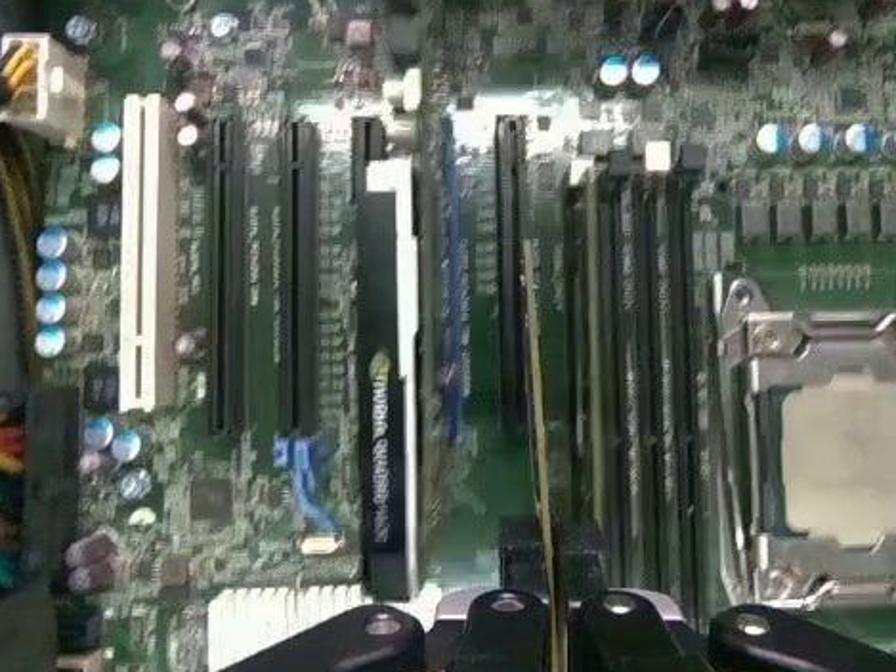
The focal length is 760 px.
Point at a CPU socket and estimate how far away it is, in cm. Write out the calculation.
Location: (854, 453)
Edge pixels: (851, 312), (854, 604)
Size in the image = √((854 − 851)² + (604 − 312)²) = 292 px
True size ≈ 8.3 cm
Depth = focal length × true size / size in the image = 760 × 8.3 / 292 = 21.6 cm
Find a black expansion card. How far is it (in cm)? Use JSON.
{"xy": [388, 367], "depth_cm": 14.9}
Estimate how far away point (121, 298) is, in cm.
21.4
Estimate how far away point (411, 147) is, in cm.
15.6
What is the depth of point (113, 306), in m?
0.214
